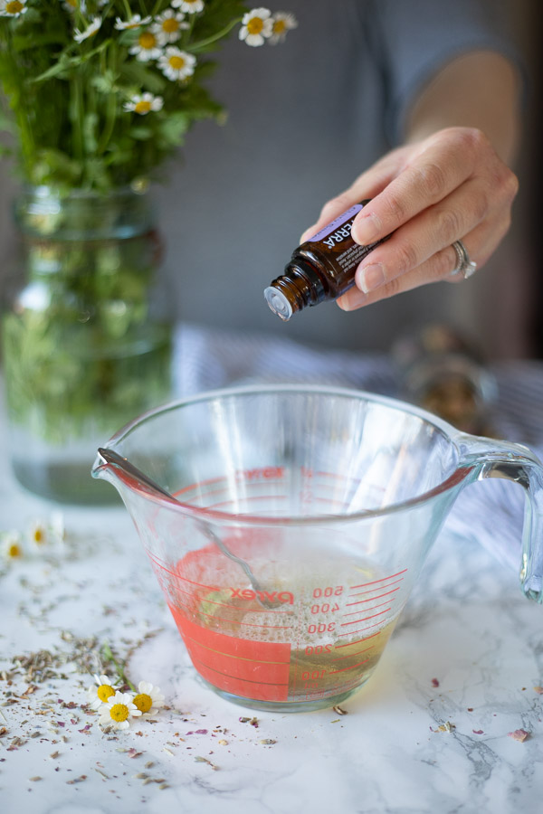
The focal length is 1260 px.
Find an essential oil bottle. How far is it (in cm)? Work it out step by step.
Position in the image: (319, 267)
Edge pixels: (274, 313), (368, 201)
Apparent size = √((368 − 274)² + (313 − 201)²) = 146 px
Physical size ≈ 5.2 cm
Depth = focal length × physical size / apparent size = 1260 × 5.2 / 146 = 44.9 cm
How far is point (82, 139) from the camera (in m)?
0.55
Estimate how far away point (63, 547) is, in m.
0.57
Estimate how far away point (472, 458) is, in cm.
44.2
